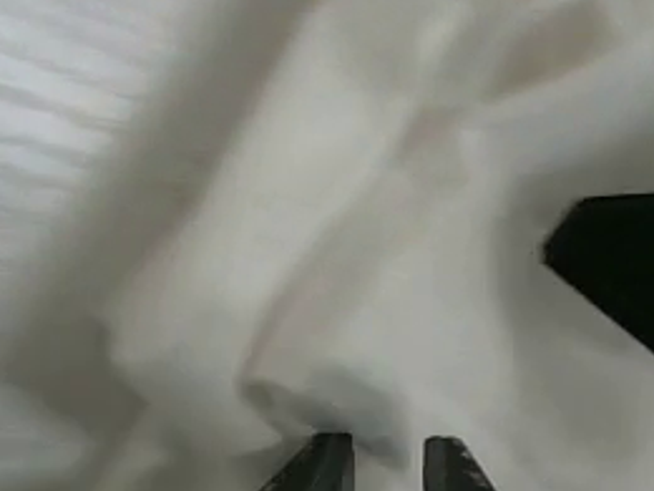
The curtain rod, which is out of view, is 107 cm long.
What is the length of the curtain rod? The curtain rod is 107 cm long.
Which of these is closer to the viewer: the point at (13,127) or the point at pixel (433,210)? the point at (13,127)
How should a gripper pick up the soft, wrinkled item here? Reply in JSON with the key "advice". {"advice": "Pinch a raised fold between the fingertips, close gently, and lift slowly so that it doesn't snag or slip."}
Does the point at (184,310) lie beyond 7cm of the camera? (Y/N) Y
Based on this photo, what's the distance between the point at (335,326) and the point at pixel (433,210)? 2.8cm
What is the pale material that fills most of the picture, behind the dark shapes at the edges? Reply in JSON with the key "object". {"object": "white fabric"}
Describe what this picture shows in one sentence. A blurry close-up of rumpled, off-white cloth, with two dark gripper fingertips at the bottom edge and a black angular shape at the right edge.
